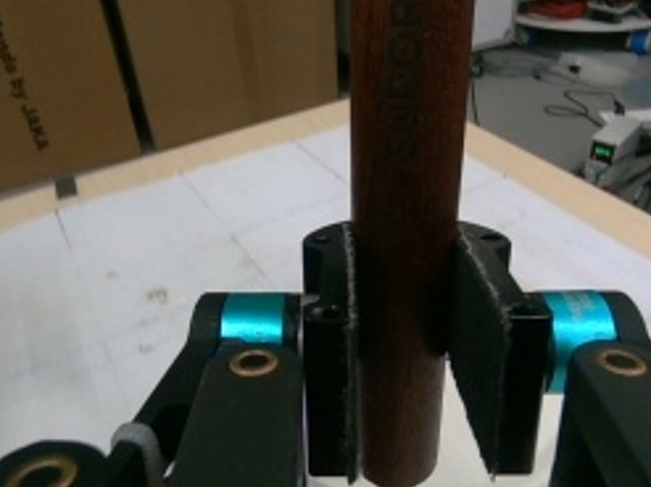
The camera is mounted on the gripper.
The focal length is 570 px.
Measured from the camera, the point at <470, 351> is ninety millimetres away.
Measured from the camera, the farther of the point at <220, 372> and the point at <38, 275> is the point at <38, 275>.
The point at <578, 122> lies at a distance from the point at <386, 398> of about two thousand two hundred forty-six millimetres.
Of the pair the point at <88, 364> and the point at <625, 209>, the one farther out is the point at <625, 209>.
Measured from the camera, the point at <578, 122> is two thousand one hundred millimetres away.
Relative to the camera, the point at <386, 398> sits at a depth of one hundred twelve millimetres.
